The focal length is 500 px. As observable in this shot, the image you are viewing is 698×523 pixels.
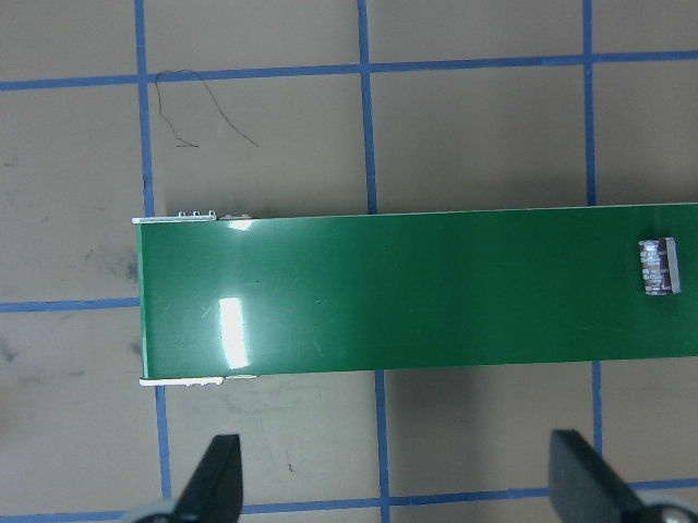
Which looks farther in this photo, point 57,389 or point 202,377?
point 57,389

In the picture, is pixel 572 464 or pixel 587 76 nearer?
pixel 572 464

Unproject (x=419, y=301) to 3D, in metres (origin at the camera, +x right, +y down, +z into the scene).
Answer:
(0.064, 0.040, 0.490)

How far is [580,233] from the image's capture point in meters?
0.49

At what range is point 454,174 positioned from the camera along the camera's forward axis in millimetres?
555

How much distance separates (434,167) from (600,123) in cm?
19.0

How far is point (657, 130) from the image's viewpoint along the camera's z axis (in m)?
0.56

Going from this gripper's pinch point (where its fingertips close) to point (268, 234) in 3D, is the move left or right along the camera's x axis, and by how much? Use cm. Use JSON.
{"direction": "left", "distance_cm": 9.4}

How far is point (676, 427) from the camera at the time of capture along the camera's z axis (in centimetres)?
56.6

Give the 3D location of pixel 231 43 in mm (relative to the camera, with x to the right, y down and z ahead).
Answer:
(-133, -237, 548)

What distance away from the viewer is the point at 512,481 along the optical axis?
1.852 ft

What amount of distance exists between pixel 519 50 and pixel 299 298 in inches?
14.21

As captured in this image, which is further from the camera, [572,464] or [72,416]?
[72,416]

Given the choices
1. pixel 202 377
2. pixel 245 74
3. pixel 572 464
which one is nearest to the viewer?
pixel 572 464

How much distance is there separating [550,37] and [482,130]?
0.13 metres

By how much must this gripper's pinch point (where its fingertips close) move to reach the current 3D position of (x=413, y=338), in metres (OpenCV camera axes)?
(0.046, 0.017, 0.329)

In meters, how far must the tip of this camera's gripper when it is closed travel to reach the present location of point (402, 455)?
0.43

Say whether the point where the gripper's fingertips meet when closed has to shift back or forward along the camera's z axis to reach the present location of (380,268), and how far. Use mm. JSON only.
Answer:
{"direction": "forward", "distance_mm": 328}

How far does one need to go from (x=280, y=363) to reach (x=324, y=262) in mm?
107

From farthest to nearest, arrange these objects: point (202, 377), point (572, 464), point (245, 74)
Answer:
point (245, 74)
point (202, 377)
point (572, 464)

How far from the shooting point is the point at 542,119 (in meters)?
0.56

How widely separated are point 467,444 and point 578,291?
0.21 m

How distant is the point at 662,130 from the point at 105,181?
2.022ft

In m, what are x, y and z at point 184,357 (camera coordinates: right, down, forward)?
(-0.163, 0.094, 0.487)

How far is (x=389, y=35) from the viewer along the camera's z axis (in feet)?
1.80

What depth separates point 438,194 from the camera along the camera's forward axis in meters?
0.56

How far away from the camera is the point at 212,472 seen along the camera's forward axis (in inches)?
4.83
